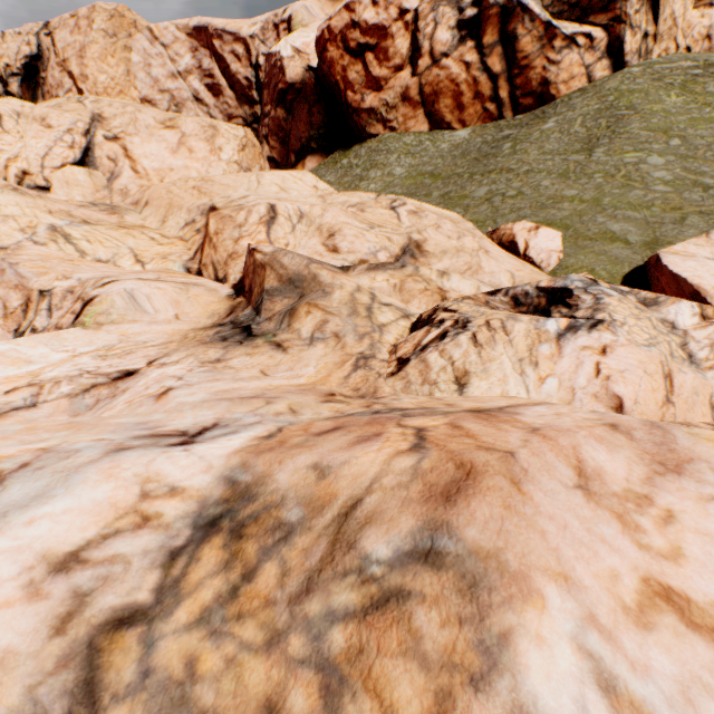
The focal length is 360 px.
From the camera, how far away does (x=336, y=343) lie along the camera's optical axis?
8250mm

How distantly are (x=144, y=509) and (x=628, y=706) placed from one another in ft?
10.7

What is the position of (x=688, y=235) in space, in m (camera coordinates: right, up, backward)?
(12.86, 4.69, -13.84)

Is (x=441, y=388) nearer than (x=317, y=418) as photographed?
No

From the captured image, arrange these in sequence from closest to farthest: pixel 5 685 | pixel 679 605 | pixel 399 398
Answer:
pixel 679 605 < pixel 5 685 < pixel 399 398

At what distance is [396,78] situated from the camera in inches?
1280

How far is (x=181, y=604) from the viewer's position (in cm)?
238

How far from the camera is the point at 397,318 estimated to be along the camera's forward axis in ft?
32.8

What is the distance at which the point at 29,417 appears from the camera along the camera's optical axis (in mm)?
6793

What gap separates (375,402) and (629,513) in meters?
3.46

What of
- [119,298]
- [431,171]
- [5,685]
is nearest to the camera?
[5,685]

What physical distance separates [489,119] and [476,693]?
130 feet

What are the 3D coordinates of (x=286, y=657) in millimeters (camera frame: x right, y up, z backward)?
(-369, -1567, -1860)

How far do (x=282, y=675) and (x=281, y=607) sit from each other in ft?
1.06

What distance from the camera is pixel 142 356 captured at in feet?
28.9

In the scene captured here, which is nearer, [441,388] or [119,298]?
[441,388]

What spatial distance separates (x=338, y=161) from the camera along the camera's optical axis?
35.0 m

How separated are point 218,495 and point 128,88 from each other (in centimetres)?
7228

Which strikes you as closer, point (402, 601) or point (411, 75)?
point (402, 601)

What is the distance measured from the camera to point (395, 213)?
1639 centimetres

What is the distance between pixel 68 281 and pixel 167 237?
6.08 meters

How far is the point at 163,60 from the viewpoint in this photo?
52.3 meters

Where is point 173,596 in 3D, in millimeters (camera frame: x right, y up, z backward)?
(-1260, -1643, -2451)
